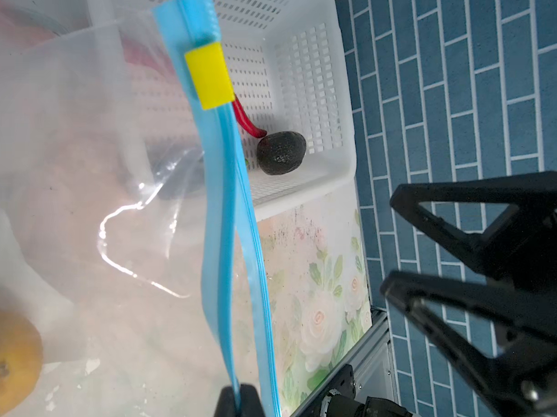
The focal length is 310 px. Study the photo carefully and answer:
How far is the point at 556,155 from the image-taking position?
583 mm

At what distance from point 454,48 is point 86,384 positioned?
0.760 m

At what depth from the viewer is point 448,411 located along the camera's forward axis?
76.3cm

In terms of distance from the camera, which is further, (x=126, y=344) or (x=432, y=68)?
(x=432, y=68)

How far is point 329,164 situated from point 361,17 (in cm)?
42.8

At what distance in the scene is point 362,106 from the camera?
754 millimetres

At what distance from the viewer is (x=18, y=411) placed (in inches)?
8.62

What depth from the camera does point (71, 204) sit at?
10.14 inches

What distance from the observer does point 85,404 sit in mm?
259

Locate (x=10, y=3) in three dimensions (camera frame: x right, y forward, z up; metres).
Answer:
(-0.226, 0.237, 0.163)

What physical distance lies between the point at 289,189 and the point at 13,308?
295 mm

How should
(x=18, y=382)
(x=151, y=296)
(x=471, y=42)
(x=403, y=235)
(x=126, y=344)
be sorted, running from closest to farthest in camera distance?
(x=18, y=382)
(x=126, y=344)
(x=151, y=296)
(x=471, y=42)
(x=403, y=235)

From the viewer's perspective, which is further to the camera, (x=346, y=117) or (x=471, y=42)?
(x=471, y=42)

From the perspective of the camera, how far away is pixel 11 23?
236 mm

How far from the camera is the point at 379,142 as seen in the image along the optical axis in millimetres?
747

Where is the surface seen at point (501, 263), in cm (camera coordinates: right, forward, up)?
(11.8, 18.2, -2.8)

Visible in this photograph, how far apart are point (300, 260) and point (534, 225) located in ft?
1.271

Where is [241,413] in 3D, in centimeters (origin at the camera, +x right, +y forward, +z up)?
(-1.0, 7.7, -5.0)

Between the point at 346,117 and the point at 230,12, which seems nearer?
the point at 230,12

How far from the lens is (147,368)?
0.309 metres

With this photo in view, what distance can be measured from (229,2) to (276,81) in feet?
0.453

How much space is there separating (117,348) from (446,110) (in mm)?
687

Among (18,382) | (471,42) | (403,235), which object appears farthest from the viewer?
(403,235)
